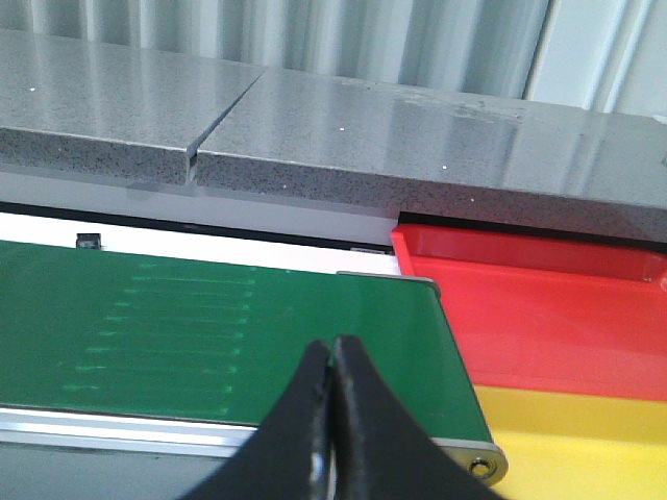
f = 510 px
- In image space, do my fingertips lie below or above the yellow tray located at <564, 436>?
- In the picture, the fingertips are above the yellow tray located at <564, 436>.
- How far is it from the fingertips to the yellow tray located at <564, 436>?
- Around 29.8 cm, I'd say.
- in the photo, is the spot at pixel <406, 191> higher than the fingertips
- Yes.
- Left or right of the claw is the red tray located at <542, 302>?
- Right, as far as I can tell.
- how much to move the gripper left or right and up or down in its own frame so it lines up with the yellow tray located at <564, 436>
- The gripper should go 15.4 cm right and 17.8 cm down.
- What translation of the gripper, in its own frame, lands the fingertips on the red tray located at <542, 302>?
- Using the gripper's own axes, the move from the fingertips to the red tray located at <542, 302> is 20.5 cm right, 16.9 cm down and 36.1 cm forward.
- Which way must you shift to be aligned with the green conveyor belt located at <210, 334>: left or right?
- Left, I think.
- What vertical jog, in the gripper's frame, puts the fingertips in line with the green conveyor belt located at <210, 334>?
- Move the gripper 8.7 cm down.
